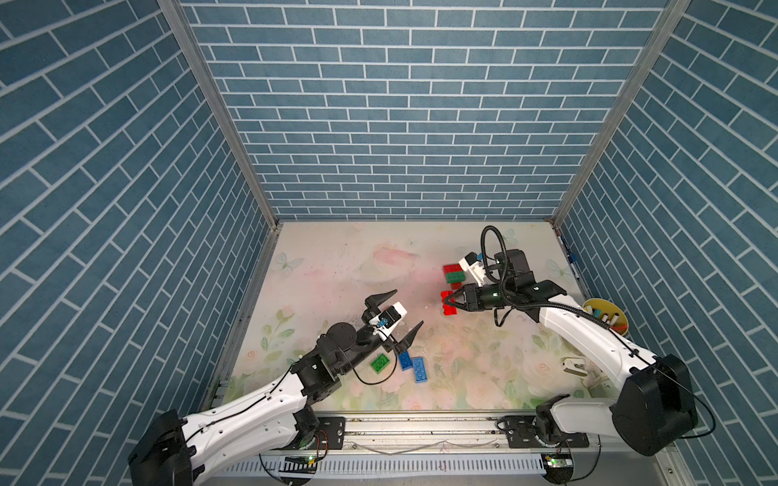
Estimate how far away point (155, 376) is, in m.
0.68
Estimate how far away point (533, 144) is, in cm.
100.9
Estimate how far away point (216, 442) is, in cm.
44.3
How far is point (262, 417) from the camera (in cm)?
49.5
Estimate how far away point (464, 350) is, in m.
0.90
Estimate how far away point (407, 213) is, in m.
1.25
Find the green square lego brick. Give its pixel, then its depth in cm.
(379, 364), 85.2 cm
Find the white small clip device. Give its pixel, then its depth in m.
(571, 364), 0.844 m
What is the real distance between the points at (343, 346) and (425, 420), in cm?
40.4
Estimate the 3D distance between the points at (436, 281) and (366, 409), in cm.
45.6
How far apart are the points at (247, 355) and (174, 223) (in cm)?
42.2
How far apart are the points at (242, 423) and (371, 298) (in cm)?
31.2
